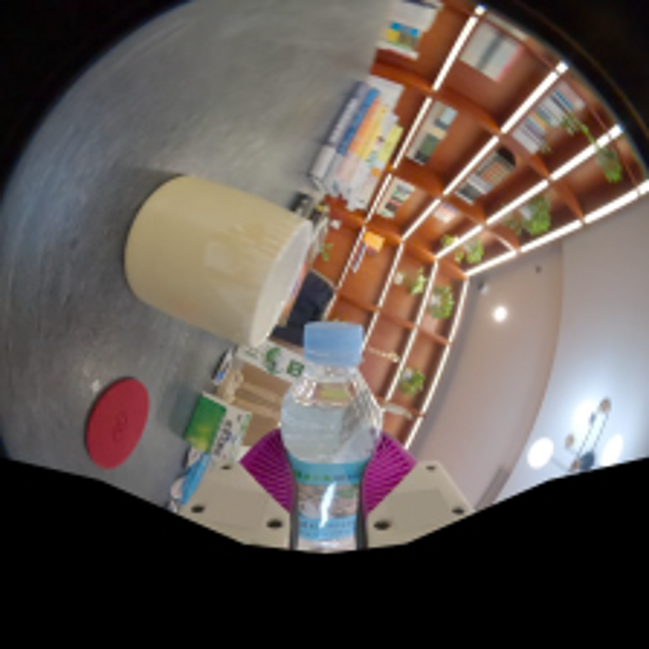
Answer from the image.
Which one's nearer, point x=265, y=378 or point x=409, y=201? Tell me briefly. The nearer one is point x=265, y=378.
Estimate depth: point x=163, y=418. Tell me briefly. Looks like 22 cm.
Give me the range from the camera to the cream cup at x=210, y=253. Tell me briefly. Its depth is about 10 cm.
the camera and point x=467, y=227 less than 300 cm apart? Write 1 for yes and 0 for no. 1
How far back from the lens is point x=314, y=279? Tell me briefly. 105 cm from the camera.
distance camera point x=352, y=285
Tell me briefly. Maybe 256 cm.
